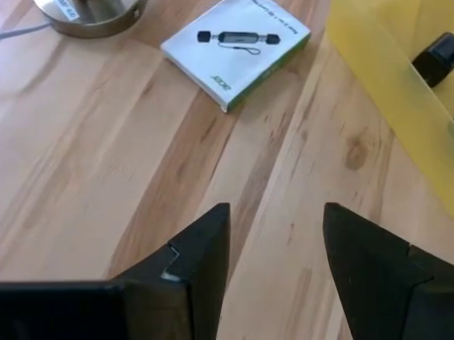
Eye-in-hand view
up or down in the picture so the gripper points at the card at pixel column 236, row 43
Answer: Up
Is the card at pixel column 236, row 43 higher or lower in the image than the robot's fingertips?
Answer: Higher
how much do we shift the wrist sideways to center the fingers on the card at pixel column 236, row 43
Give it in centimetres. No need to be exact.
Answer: 3 cm left
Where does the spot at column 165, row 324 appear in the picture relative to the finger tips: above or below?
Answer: Below
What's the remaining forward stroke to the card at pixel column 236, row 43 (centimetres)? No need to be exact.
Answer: 23 cm
